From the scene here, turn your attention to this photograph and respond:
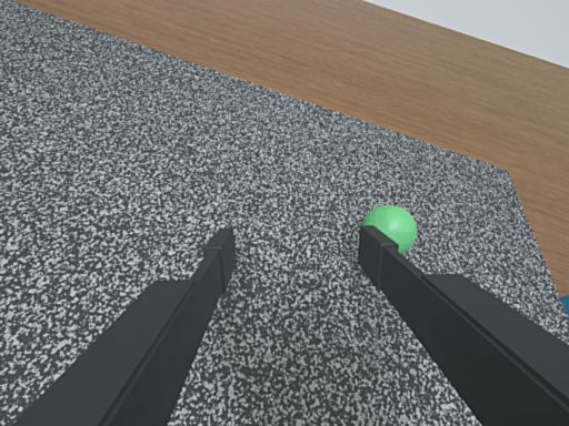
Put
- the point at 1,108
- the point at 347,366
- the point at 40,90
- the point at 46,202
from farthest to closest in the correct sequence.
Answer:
1. the point at 40,90
2. the point at 1,108
3. the point at 46,202
4. the point at 347,366

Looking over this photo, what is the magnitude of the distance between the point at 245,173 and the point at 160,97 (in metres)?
0.14

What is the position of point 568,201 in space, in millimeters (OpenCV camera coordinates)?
(1806, -74, 1475)

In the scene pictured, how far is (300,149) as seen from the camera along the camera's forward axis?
9.78 inches

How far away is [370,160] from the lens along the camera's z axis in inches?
10.19

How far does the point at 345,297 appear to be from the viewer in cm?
16.7

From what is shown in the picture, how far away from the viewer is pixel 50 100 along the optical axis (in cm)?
22.3

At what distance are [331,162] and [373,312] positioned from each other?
14.9 cm

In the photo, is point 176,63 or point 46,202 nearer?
point 46,202

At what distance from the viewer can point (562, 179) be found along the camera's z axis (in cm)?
161.0

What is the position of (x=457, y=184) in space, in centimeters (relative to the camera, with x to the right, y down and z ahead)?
(19.5, -3.2, 26.2)

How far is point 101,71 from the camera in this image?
0.26m

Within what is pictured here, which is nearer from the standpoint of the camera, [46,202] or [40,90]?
[46,202]

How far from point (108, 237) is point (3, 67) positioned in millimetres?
248

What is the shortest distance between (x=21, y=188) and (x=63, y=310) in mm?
105

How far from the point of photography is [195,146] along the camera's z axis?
0.22 metres

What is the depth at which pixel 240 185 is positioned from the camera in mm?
207

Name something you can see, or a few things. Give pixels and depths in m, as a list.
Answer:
- ball (393, 224): 0.164 m
